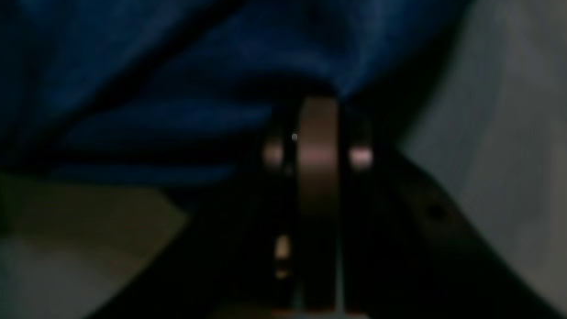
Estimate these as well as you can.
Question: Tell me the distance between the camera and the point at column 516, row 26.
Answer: 15.5 centimeters

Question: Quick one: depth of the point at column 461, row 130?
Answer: 15.9 centimeters

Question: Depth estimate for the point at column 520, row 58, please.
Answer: 15.4 centimeters

